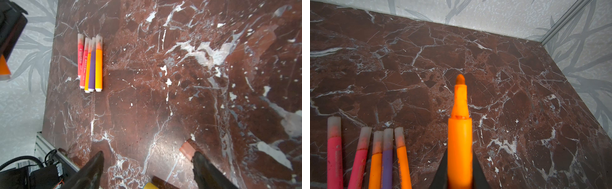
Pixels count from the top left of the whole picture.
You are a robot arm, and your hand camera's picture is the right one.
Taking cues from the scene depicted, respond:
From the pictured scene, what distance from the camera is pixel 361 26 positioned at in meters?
0.309

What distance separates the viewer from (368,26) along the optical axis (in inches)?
12.44

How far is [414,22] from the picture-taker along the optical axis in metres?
0.384

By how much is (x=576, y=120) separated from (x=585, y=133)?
46 mm

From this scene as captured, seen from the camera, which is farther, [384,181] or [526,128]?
[526,128]

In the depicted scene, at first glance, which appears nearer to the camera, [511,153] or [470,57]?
[511,153]

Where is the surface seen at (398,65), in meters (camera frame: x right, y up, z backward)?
(-0.166, 0.071, -0.284)

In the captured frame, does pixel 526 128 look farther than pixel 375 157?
Yes

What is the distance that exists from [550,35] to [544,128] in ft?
1.869

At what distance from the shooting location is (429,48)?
0.345m

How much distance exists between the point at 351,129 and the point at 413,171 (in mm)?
135

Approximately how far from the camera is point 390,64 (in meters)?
0.278

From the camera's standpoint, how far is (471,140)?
63 mm

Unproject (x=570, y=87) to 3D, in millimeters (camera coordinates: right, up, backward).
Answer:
(505, 26, -486)

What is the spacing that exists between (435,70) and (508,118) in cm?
24.8

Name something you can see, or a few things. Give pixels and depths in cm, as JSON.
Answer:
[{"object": "orange pen", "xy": [459, 139], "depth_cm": 5.9}, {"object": "back wall", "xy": [490, 14], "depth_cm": 47.6}]

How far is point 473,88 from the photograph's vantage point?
32.2 centimetres

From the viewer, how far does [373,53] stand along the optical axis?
28.0 cm
